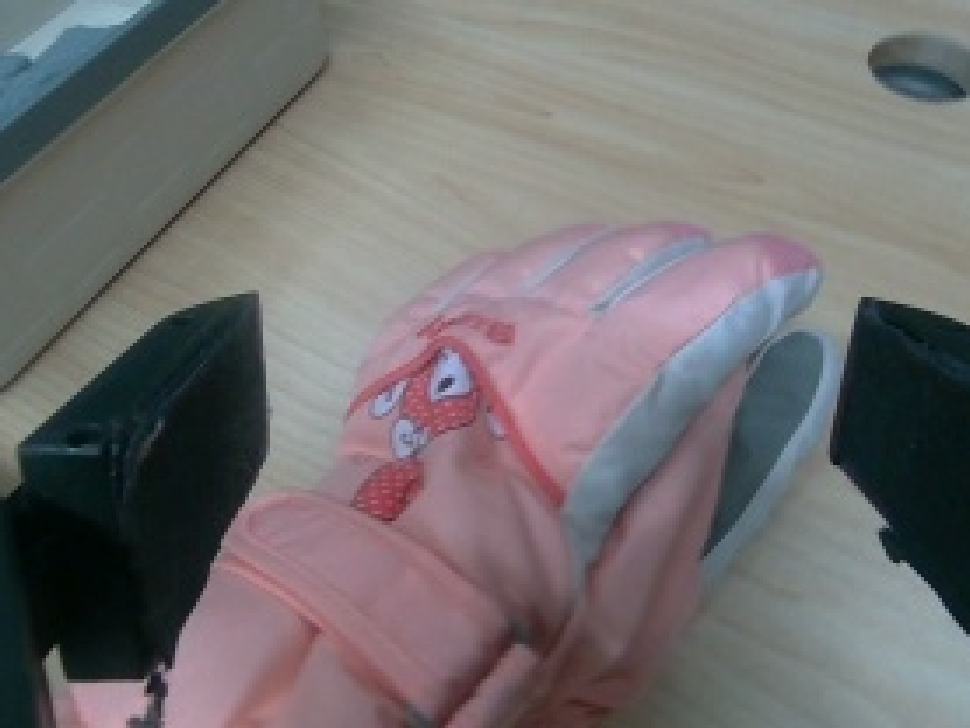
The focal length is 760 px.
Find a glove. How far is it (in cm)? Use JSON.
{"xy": [463, 589], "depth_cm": 13.6}
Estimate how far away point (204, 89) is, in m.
0.313
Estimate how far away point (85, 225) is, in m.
0.286
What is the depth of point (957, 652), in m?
0.209
